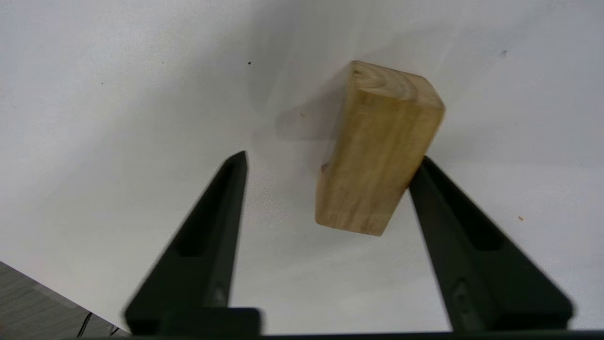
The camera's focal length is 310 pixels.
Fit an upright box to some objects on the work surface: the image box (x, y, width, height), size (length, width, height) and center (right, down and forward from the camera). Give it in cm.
- wooden block: [315, 61, 130, 175], [6.1, 3.1, 3.0], [2.6, -0.8, 12.3] cm

